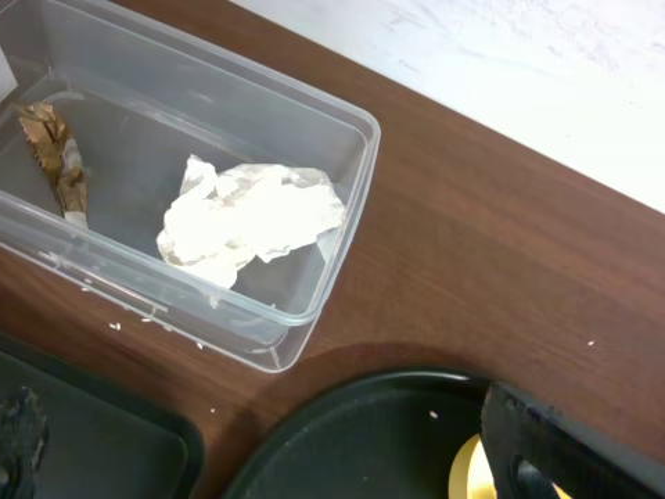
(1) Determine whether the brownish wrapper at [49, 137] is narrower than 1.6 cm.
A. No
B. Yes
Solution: A. No
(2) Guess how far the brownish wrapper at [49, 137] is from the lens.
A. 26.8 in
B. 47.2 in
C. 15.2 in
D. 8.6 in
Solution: C. 15.2 in
